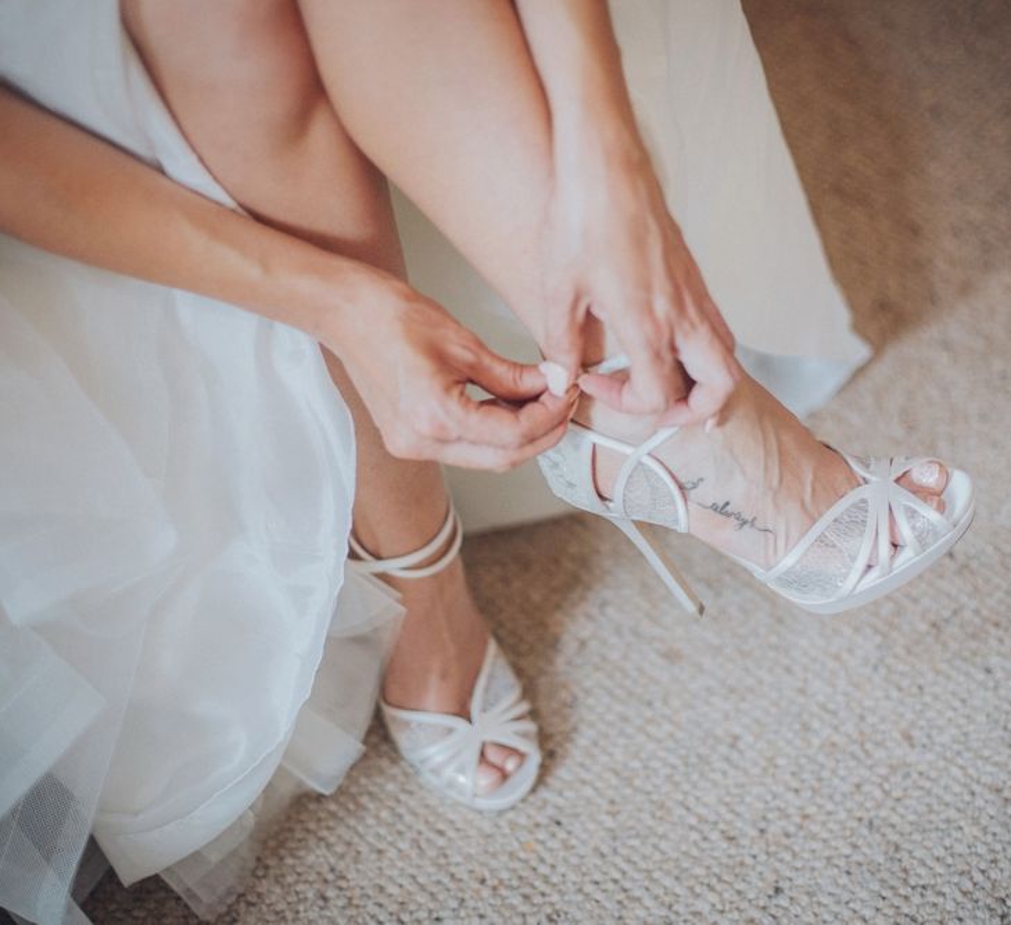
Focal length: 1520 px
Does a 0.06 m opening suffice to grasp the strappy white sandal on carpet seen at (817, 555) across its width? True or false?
false

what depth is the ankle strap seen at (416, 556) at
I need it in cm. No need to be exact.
Depth: 89 cm.

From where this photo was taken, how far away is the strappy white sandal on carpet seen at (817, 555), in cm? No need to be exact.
The depth is 82 cm.

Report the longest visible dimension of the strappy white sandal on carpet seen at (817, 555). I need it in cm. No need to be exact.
I'd guess 22 cm.

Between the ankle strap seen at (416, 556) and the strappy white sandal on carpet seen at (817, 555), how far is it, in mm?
I'd say 231 mm.

